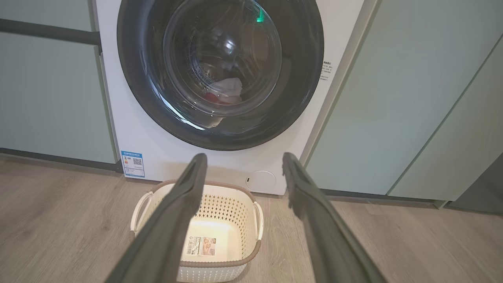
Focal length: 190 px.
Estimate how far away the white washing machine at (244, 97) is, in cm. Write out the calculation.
True size ≈ 60.9 cm
Edges: (108, 97), (324, 97)
Apparent size = 324 − 108 = 216 px
Distance from the camera = focal length × true size ÷ apparent size = 190 × 60.9 ÷ 216 = 53.6 cm
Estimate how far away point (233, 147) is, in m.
0.579
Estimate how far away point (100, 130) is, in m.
0.590
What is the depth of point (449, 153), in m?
0.711
